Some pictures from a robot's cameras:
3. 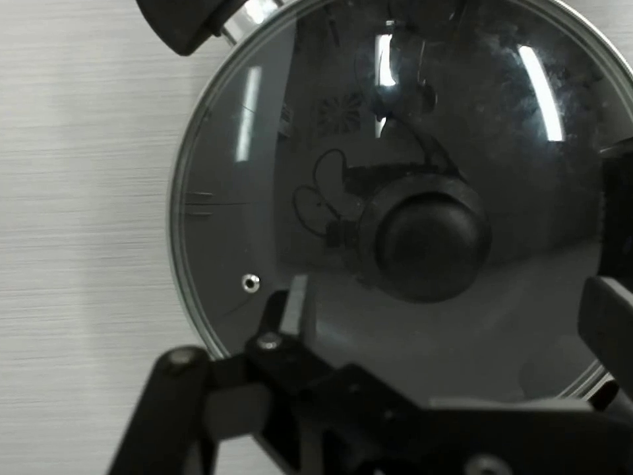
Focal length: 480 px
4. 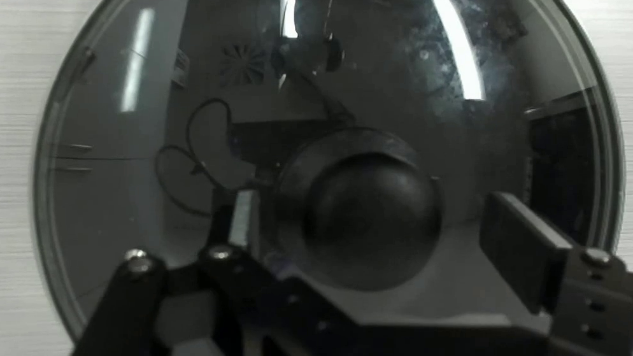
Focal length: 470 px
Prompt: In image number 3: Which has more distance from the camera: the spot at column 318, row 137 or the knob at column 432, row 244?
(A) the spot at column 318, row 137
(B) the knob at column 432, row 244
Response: (A)

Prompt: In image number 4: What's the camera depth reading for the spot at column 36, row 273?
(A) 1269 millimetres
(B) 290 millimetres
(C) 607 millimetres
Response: (B)

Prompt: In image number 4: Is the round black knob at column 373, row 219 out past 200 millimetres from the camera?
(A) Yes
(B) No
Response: (B)

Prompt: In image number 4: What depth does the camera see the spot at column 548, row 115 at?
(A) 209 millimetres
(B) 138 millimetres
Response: (A)

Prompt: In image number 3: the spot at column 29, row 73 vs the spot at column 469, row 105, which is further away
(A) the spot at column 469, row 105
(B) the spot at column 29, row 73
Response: (B)

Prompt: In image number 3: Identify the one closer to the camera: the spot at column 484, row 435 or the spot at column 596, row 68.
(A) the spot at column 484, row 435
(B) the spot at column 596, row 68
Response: (A)

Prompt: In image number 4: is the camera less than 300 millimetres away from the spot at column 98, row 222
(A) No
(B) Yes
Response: (B)

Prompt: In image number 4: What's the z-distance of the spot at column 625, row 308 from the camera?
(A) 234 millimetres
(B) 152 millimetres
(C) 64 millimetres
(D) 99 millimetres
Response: (D)

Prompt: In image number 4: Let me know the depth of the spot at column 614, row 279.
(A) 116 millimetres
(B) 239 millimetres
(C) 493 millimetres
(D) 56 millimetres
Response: (A)

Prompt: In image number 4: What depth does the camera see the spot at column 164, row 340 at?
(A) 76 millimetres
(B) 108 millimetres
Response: (B)

